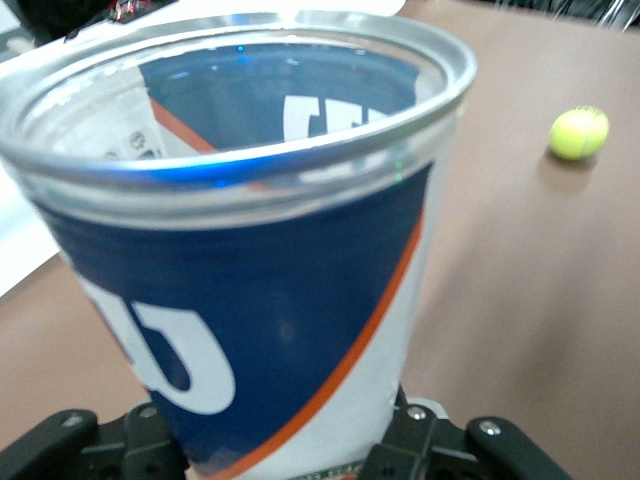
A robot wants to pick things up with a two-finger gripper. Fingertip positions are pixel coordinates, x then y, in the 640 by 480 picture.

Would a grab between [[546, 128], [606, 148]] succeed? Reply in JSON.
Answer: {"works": true}

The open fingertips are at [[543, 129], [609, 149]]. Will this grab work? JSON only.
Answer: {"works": true}

